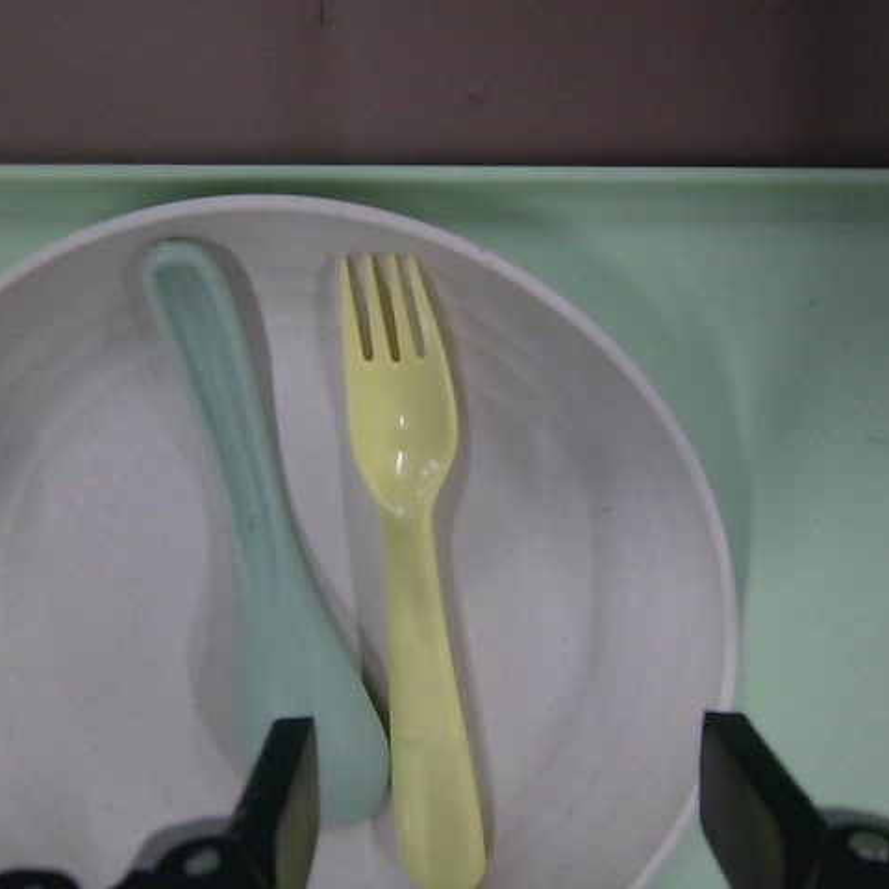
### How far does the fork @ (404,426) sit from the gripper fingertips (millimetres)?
around 73 millimetres

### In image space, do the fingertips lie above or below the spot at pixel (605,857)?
above

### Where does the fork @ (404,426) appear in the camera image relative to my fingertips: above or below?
above

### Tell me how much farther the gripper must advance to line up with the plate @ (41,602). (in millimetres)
around 50 millimetres

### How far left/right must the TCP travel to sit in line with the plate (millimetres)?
110 millimetres to the left

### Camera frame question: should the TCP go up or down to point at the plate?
up

